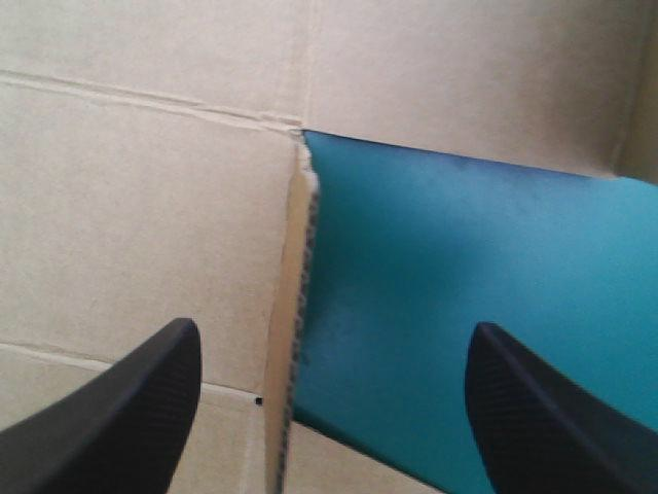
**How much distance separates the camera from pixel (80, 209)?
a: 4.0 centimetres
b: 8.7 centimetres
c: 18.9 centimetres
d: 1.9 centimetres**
c

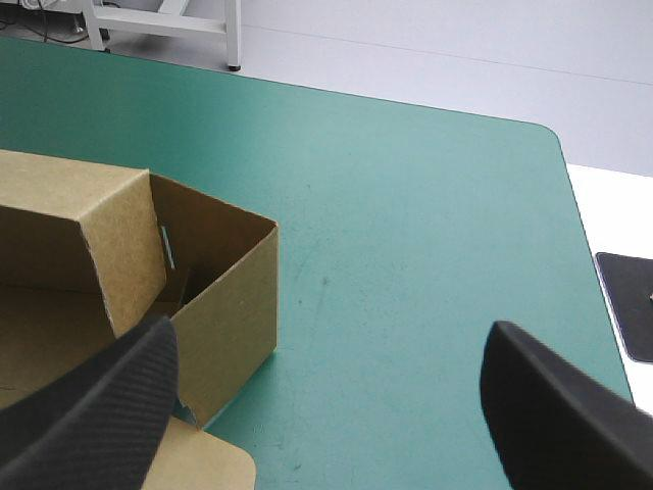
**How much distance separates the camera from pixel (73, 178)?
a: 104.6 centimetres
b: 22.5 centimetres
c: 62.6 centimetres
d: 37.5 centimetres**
d

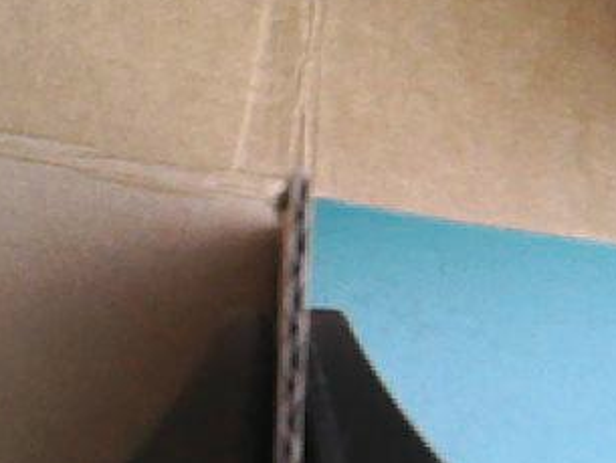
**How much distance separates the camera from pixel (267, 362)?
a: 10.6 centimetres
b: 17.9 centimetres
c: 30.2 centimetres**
a

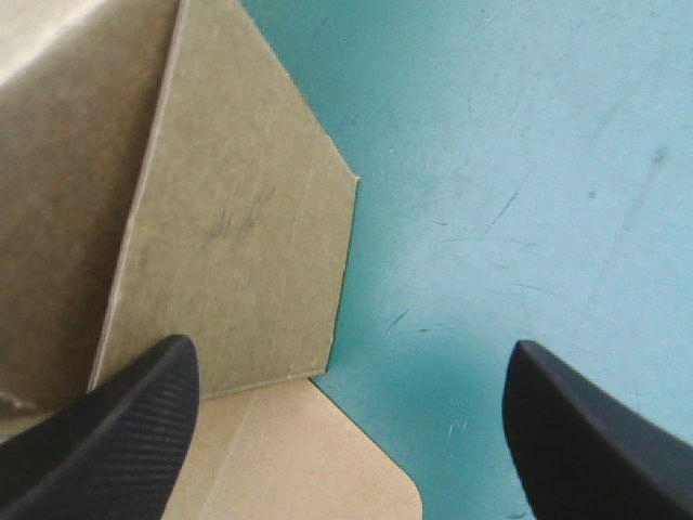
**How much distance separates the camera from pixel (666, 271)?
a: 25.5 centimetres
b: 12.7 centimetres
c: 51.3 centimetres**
a

